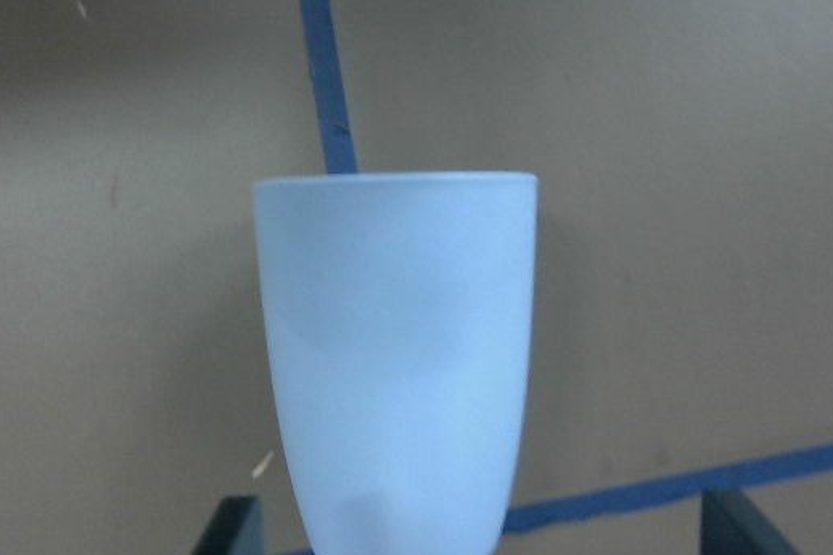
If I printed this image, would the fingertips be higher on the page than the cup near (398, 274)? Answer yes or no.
No.
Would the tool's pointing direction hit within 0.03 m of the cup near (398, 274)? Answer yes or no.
No
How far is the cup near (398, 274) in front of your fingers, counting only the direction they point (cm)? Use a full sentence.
Along the tool axis, the cup near (398, 274) sits beyond the tool tip by 2.2 cm.
